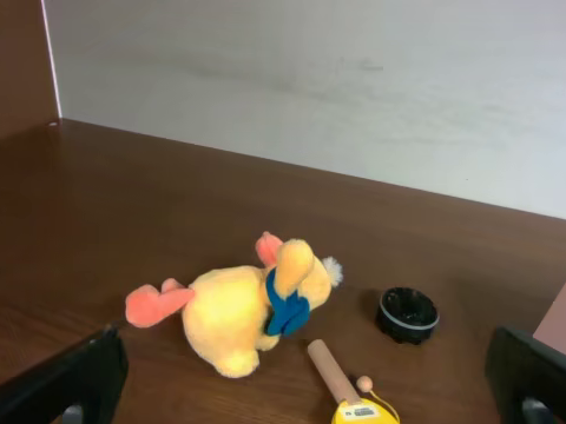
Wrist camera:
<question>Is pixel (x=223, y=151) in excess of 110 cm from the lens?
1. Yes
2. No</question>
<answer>2</answer>
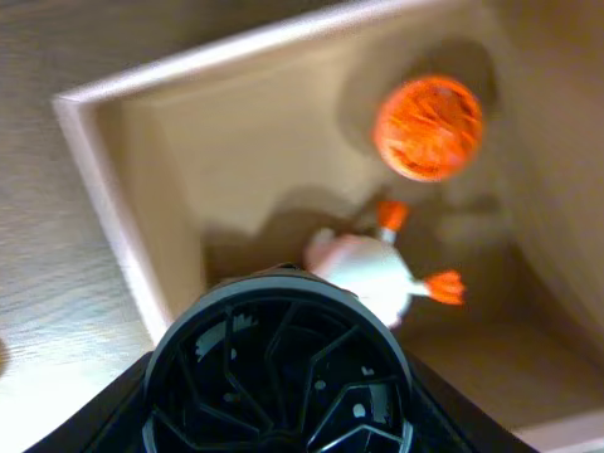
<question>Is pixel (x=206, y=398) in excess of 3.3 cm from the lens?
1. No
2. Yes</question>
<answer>2</answer>
